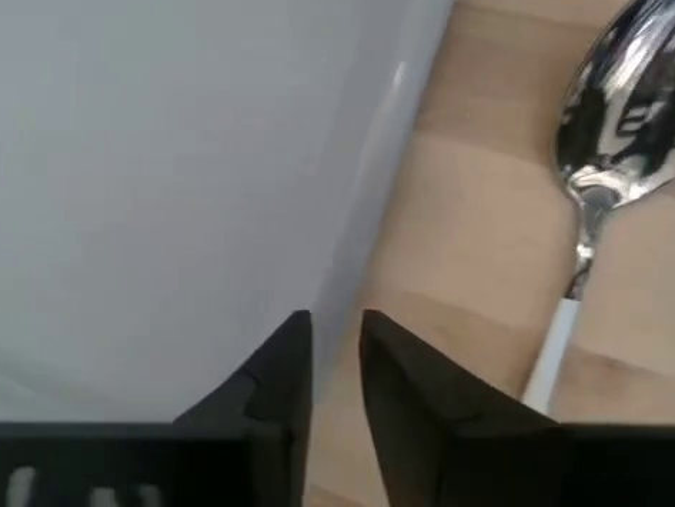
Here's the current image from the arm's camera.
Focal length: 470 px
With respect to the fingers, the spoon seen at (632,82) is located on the right.
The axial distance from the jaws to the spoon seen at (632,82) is 3 cm.
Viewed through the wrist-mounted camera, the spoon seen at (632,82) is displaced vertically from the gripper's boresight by 6 cm up.
